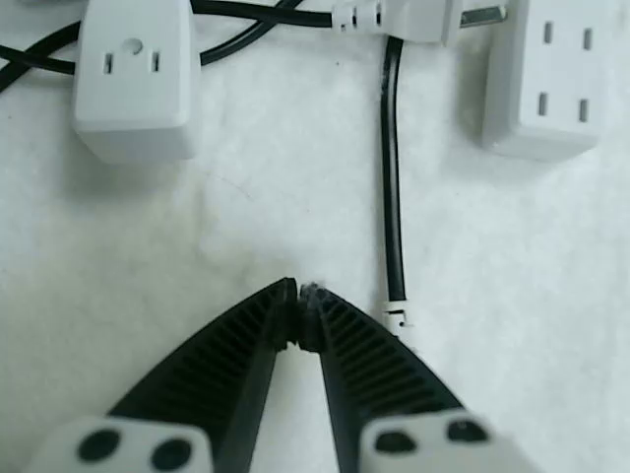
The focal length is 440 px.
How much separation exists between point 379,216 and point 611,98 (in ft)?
0.286

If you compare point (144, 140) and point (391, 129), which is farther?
point (391, 129)

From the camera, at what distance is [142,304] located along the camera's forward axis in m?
0.136

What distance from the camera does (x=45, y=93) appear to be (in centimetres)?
14.1

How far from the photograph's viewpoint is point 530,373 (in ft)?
0.449

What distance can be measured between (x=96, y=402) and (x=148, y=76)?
9.5 centimetres

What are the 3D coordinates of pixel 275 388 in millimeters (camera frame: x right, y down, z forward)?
(-15, 46, 134)

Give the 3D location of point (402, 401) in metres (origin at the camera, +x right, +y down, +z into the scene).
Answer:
(0.015, 0.032, 0.086)

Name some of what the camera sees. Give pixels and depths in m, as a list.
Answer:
- white two-prong plug [418, 18]: 0.136 m

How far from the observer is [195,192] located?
14.0 centimetres

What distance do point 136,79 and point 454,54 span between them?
9.9 centimetres

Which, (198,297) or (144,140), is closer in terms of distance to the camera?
(144,140)

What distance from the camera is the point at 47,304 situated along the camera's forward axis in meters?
0.135

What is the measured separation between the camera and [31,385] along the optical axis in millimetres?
132

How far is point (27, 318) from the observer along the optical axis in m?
0.134

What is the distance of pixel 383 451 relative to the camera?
0.073 metres

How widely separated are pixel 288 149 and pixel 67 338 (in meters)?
0.088
